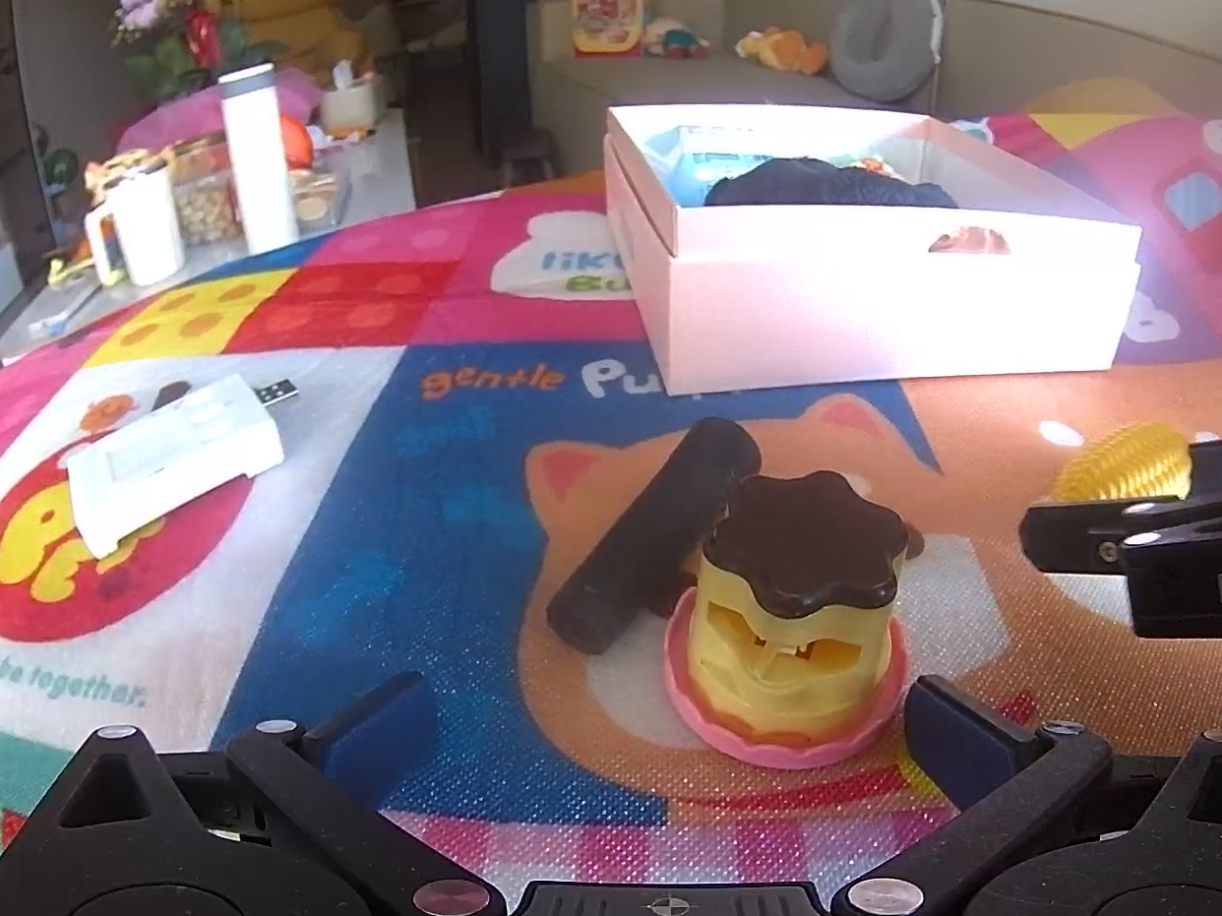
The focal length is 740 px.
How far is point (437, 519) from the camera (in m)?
0.206
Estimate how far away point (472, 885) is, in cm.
6.3
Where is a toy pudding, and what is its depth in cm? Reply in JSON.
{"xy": [798, 614], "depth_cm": 12.1}
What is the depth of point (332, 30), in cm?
200.5
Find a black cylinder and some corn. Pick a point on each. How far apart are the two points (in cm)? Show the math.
Black cylinder: pixel (654, 534), depth ~ 17.9 cm
Corn: pixel (1123, 457), depth ~ 16.9 cm
Difference across the image ~ 12.6 cm
Depth difference = 17.9 - 16.9 = 1.0 cm
Straight-line distance = sqrt(difference across the image**2 + depth difference**2) = sqrt(12.6**2 + 1.0**2) = 12.6 cm
